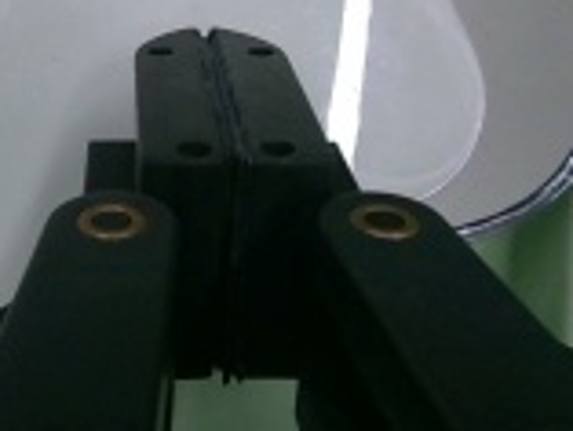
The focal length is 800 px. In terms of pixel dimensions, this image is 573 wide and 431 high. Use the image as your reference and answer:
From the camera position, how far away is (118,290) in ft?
0.22

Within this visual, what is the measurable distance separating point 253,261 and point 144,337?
0.085 feet

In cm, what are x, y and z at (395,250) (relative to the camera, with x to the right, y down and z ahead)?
(1.0, 0.3, 7.6)

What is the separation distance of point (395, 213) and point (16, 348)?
40 mm

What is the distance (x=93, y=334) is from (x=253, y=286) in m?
0.03

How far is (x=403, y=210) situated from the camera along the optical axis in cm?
8.3

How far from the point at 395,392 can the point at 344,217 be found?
20 mm

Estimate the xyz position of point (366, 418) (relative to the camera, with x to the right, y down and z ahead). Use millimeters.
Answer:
(7, 18, 76)

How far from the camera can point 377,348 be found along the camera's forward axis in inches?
2.67

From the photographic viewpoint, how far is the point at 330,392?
0.08 meters

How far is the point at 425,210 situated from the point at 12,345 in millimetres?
43

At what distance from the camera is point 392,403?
6.6 centimetres

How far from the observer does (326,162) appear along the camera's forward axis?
86 millimetres

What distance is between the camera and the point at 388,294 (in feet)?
0.23

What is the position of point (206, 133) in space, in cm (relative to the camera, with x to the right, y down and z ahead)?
(-0.9, -0.9, 8.9)

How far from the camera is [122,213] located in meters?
0.08

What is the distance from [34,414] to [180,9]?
122 millimetres

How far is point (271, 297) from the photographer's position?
0.292 ft
